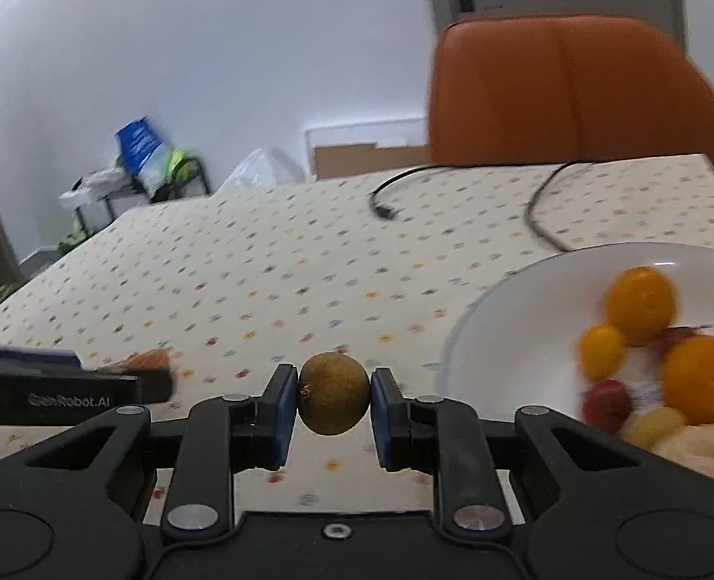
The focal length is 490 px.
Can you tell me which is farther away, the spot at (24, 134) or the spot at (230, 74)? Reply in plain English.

Of the spot at (24, 134) and the spot at (230, 74), the one sitting further away is the spot at (24, 134).

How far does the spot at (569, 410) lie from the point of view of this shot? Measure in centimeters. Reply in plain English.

Looking through the camera, the spot at (569, 410) is about 19.7 centimeters away.

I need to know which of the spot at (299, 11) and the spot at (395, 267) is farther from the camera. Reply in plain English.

Given the spot at (299, 11) and the spot at (395, 267), the farther one from the lens is the spot at (299, 11).

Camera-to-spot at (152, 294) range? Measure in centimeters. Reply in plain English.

The distance from the camera to the spot at (152, 294) is 37.1 centimeters.

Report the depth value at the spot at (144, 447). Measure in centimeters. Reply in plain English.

The spot at (144, 447) has a depth from the camera of 8.2 centimeters.

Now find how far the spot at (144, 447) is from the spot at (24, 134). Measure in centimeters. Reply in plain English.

The segment joining the spot at (24, 134) and the spot at (144, 447) has a length of 271.7 centimeters.

